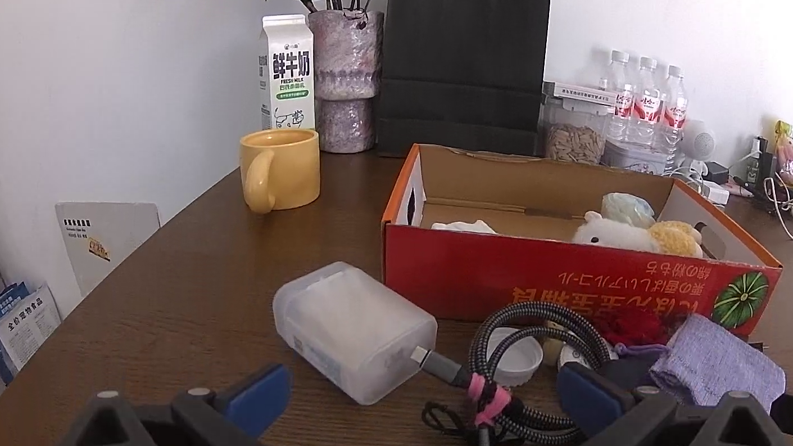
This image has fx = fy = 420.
Suppose the image is cut down the middle and the two halves trade places. Would the part of the red cardboard box seen at <573, 284> then sit in the right-hand half?
Answer: no
If a scanner read the photo column by column starting from the left, which would it reach first: the plush sheep or the yellow mug?
Answer: the yellow mug
